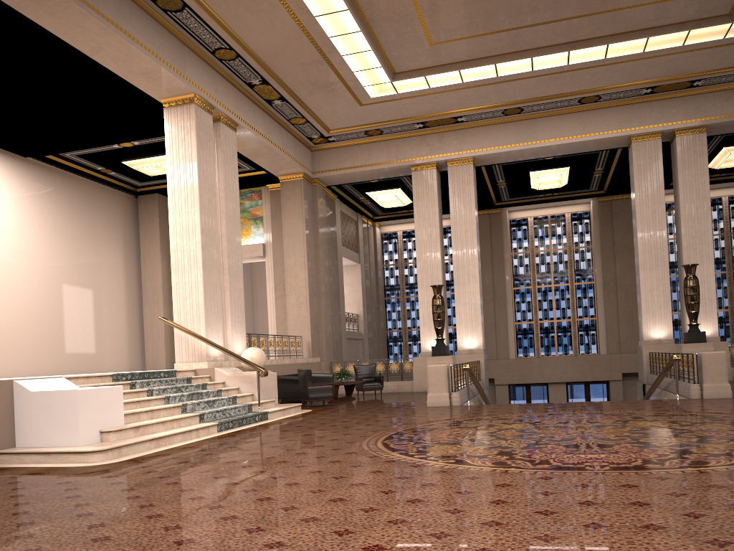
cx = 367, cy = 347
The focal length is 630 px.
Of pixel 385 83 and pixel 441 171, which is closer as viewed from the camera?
pixel 385 83

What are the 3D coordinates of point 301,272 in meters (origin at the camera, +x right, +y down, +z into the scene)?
(-1.87, -2.13, 17.97)

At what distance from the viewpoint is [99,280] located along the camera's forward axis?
17.9m

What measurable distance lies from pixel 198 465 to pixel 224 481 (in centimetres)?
107

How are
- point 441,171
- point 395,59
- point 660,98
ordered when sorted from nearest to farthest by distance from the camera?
point 395,59 → point 660,98 → point 441,171

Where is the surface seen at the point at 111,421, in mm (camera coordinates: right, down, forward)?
(-3199, 919, 7906)

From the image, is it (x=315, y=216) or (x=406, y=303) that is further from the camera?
(x=406, y=303)

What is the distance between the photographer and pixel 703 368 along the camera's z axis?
36.2ft

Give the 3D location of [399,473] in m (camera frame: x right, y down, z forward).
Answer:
(0.28, 1.08, 5.42)

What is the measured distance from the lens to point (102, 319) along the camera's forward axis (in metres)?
17.9

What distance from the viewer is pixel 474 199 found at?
56.9 ft

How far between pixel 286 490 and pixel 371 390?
11709 mm

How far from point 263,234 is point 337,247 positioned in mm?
2708

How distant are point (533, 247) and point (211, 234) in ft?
48.4

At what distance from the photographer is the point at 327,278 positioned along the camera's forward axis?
749 inches

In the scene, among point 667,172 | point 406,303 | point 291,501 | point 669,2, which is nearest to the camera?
point 291,501

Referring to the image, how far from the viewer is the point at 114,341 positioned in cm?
1834

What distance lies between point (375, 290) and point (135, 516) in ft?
68.8

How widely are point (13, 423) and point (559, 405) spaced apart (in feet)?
27.5

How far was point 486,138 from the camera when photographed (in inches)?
673

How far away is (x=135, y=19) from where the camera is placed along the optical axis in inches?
414

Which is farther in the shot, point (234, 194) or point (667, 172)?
point (667, 172)

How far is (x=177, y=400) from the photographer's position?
10.1 m
